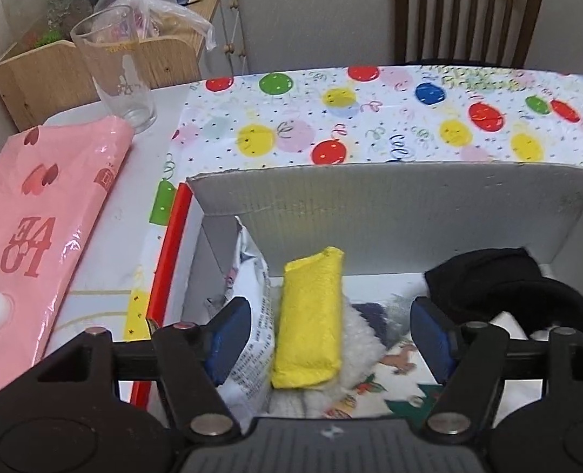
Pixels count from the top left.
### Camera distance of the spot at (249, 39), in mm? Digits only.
1050

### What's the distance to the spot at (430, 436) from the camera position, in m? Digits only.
0.056

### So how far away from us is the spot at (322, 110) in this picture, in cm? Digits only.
43.2

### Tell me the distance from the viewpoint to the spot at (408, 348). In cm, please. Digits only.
20.8

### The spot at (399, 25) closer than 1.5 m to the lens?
yes

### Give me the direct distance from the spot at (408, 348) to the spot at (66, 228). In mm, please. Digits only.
308

